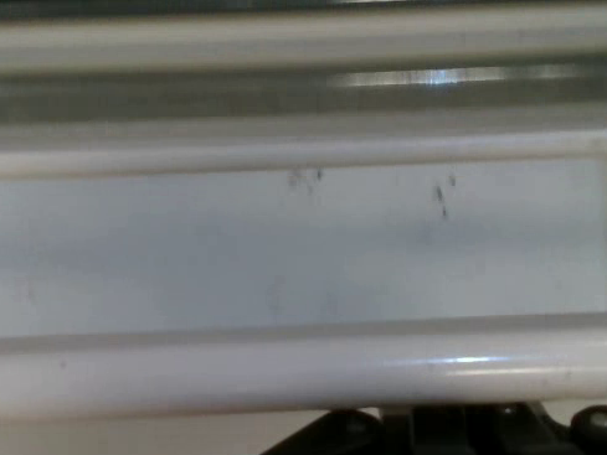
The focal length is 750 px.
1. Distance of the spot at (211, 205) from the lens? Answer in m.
0.372 m.
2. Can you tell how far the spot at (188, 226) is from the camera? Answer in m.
0.367 m.
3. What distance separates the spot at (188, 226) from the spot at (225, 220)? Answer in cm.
1.8 cm.
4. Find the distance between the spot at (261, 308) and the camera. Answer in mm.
346 mm.
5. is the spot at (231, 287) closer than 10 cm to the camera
No.
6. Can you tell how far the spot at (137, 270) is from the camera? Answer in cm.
35.7 cm.
